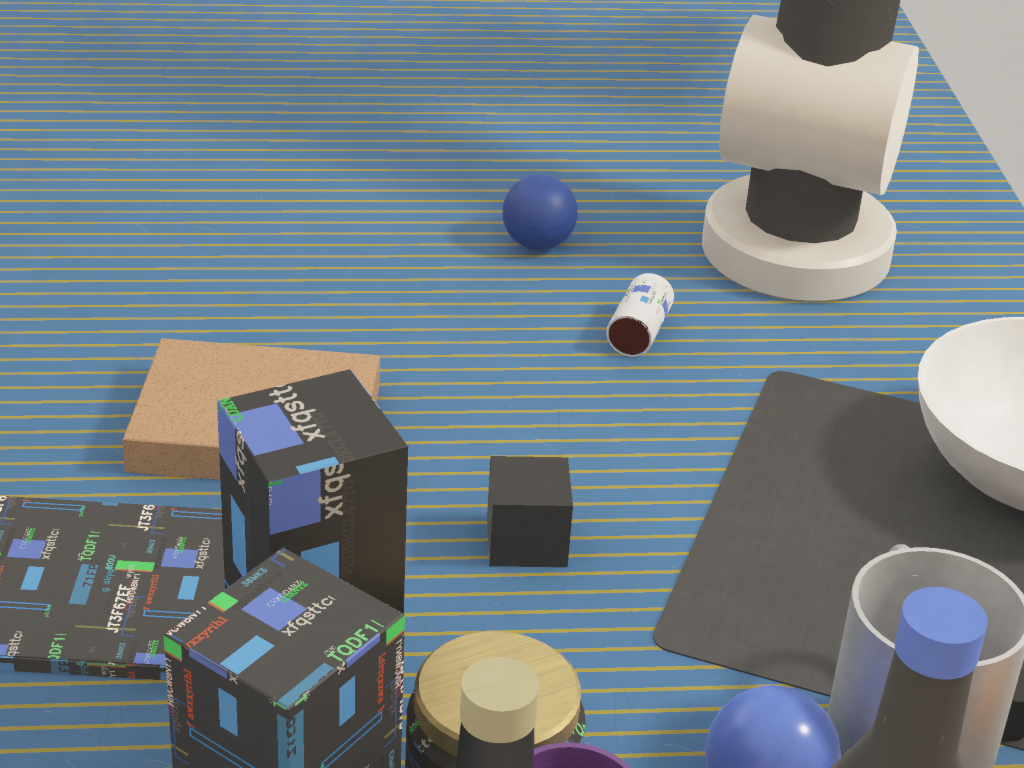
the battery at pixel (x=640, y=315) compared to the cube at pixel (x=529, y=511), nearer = cube
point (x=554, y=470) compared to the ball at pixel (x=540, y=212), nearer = point (x=554, y=470)
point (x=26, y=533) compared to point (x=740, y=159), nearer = point (x=26, y=533)
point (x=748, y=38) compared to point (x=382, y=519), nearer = point (x=382, y=519)
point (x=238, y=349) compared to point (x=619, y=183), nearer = point (x=238, y=349)
